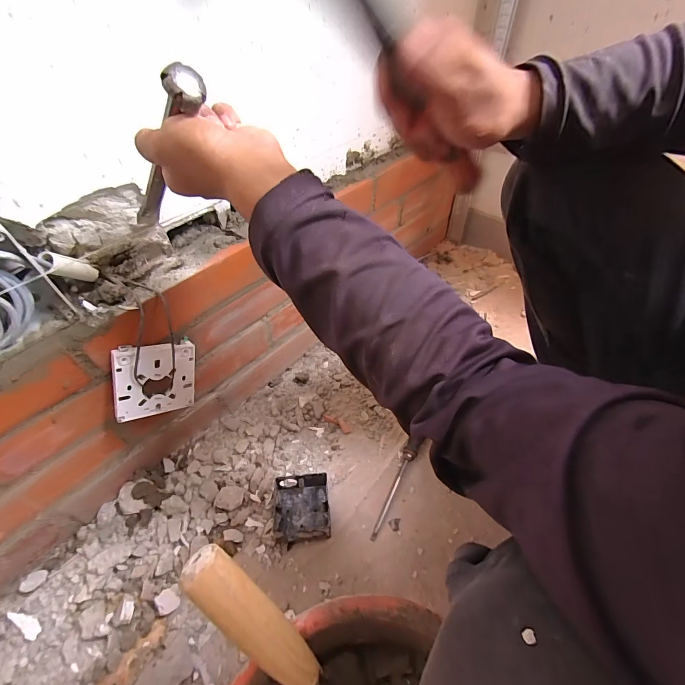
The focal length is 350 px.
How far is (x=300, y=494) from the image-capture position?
502mm

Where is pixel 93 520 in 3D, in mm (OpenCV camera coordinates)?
(-355, 254, 495)

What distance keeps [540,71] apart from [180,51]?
0.34 metres

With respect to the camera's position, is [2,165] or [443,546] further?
[443,546]

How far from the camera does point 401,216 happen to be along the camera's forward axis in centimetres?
72.4

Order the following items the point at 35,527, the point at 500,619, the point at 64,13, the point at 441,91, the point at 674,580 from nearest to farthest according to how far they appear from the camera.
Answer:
the point at 674,580 → the point at 500,619 → the point at 441,91 → the point at 64,13 → the point at 35,527

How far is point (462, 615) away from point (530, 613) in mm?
29

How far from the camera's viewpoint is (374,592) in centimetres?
42.6

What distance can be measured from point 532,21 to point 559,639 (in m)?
0.84

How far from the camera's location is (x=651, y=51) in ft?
0.81

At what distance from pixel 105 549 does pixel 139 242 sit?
0.39m

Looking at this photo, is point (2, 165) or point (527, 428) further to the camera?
point (2, 165)

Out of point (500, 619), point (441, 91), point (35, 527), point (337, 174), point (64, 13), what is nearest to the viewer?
point (500, 619)

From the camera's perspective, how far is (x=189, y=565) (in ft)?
0.75

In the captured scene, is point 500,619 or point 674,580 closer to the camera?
point 674,580

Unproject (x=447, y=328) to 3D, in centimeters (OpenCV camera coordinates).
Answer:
(7.0, -1.0, 23.3)

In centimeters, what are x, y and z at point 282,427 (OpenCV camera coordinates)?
(-9.9, 13.9, 57.1)

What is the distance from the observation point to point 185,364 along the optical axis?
0.44 m

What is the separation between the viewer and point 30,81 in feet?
0.90

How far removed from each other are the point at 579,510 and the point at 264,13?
48.9cm

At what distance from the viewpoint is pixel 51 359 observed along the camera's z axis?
34.8 centimetres

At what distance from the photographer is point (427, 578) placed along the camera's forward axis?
0.43m

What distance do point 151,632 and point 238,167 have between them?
51.4 centimetres
